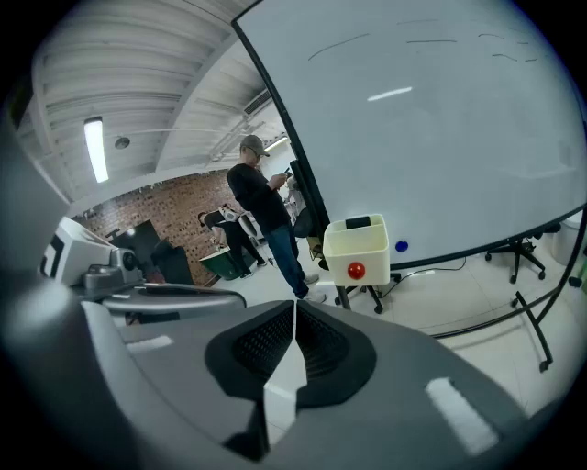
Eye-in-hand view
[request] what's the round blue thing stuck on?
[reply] the whiteboard
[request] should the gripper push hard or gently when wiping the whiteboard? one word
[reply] gently
[request] Which is the more distant of the point at (176, 184) and the point at (233, 329)?
[reply] The point at (176, 184)
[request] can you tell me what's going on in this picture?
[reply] a gripper points toward a big whiteboard with a small cream bin on it, while a person in a cap stands nearby looking at something in their hands and another person bends over in the background.
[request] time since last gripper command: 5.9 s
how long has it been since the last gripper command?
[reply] 5.9 seconds
[request] Do you think the blue magnet at (401, 246) or the point at (177, 174) is closer to the camera?
[reply] The blue magnet at (401, 246)
